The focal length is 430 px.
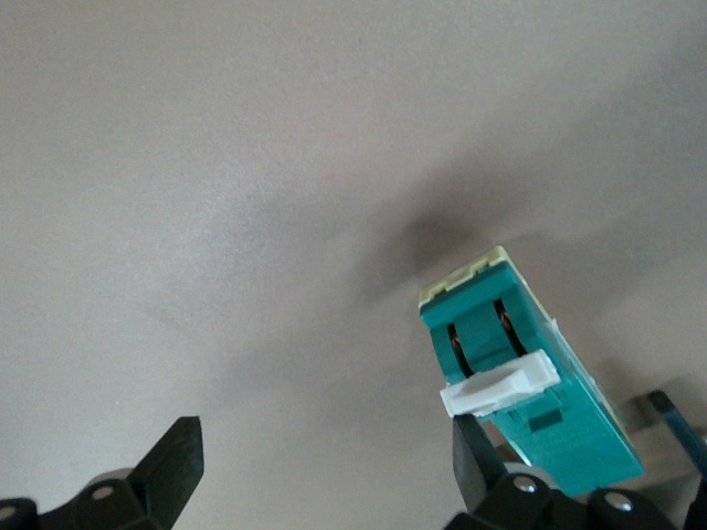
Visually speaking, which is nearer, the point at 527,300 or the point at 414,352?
the point at 527,300

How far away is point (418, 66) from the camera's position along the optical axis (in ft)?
0.548

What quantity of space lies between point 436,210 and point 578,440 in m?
0.117

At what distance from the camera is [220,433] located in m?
0.271

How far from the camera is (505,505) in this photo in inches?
3.78

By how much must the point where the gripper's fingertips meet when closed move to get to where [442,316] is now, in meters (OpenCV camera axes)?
(0.047, -0.039, 0.018)

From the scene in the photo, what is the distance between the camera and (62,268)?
241 millimetres

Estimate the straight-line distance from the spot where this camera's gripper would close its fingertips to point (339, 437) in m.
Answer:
0.098

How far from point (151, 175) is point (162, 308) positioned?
7.6 cm

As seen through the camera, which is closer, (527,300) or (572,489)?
(527,300)

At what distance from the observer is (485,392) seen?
0.518 feet

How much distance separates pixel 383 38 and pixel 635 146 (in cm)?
10.6

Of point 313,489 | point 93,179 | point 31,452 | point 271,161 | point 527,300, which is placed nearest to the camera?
point 527,300

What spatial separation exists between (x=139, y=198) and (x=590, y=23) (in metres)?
0.209

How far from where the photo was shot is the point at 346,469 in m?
0.262

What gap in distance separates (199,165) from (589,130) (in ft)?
0.551

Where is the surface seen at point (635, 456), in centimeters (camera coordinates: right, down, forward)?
(12.6, 8.6, 19.1)

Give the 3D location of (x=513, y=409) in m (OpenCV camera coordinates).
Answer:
(0.064, 0.058, 0.175)

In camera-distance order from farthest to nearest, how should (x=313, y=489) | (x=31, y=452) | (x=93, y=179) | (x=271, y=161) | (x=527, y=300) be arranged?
(x=31, y=452)
(x=313, y=489)
(x=93, y=179)
(x=271, y=161)
(x=527, y=300)

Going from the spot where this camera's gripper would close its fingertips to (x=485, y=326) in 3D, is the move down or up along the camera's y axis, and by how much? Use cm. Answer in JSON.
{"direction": "up", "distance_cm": 3.6}

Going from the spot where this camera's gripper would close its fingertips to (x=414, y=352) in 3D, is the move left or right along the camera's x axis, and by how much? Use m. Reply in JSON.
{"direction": "right", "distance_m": 0.041}

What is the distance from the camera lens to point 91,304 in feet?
0.814

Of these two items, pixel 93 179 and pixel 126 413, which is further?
pixel 126 413

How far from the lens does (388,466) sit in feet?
0.835

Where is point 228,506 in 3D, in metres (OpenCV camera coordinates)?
(-0.091, 0.170, 0.300)

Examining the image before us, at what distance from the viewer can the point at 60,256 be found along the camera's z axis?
0.238m

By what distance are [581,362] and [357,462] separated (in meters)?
0.140
